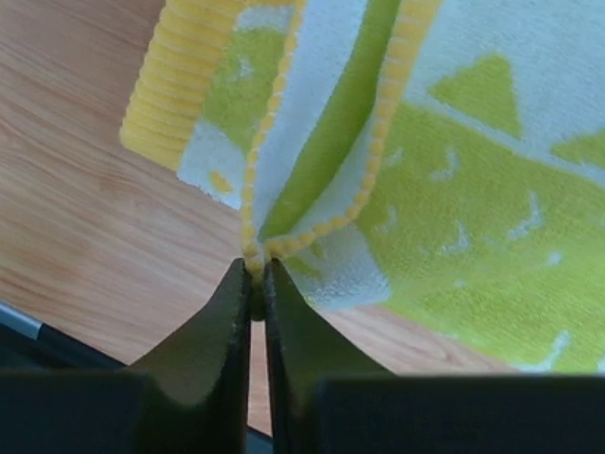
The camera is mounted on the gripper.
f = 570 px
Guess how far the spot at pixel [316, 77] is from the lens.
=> ~14.1 centimetres
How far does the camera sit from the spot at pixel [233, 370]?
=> ~8.3 centimetres
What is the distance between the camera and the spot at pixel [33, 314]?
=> ~23.8 centimetres
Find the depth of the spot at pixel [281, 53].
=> ~14.4 centimetres
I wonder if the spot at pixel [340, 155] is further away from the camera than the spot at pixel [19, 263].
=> no
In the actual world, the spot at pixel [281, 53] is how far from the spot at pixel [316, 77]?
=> ~1.2 centimetres
